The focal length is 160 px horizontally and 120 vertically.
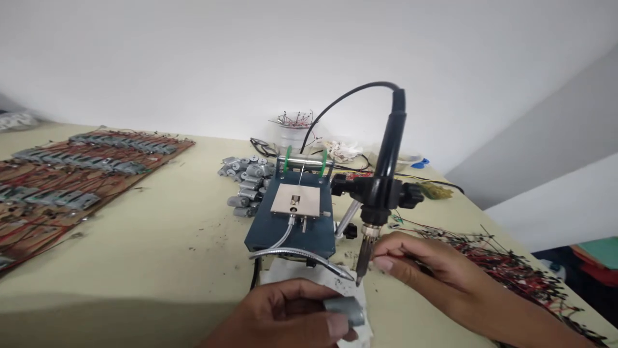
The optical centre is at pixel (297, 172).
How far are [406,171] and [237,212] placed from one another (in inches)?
18.73

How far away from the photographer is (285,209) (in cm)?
20.9

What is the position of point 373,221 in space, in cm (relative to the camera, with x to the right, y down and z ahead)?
(5.9, 5.1, 12.3)

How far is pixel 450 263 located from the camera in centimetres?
13.7

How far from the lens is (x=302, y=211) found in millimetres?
206

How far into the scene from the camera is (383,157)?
0.422 feet

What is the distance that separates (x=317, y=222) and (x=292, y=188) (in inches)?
2.86

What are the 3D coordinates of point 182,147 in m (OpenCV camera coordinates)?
(-0.344, -0.098, 0.470)

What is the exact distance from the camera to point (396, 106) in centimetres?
13.1

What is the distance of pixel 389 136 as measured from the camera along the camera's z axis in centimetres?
12.8

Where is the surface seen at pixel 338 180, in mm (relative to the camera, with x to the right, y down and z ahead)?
(40, 10, 156)

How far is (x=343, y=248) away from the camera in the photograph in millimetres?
257

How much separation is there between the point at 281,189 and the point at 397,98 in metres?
0.19

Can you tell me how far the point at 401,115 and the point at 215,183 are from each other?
37.7cm

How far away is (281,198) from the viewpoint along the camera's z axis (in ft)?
0.73

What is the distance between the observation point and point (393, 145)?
12.7 centimetres
